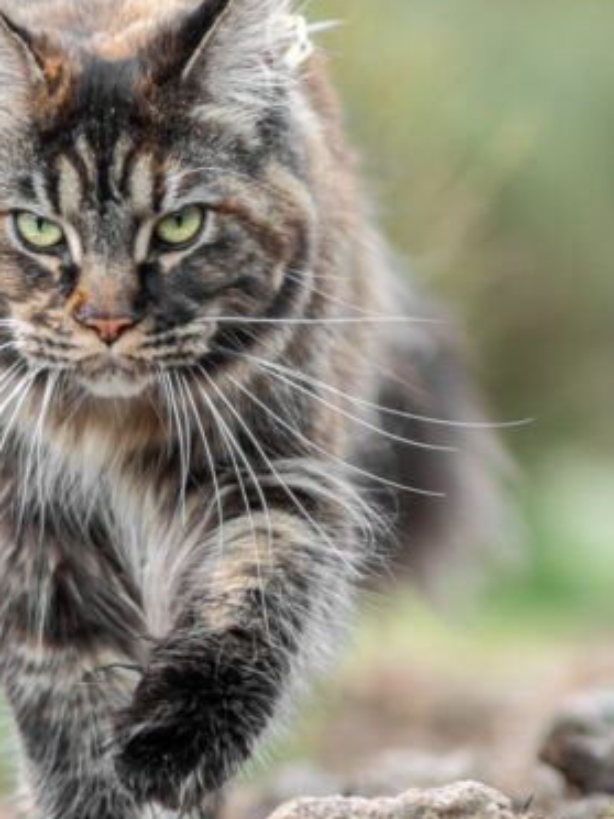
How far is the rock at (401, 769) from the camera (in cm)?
457.0
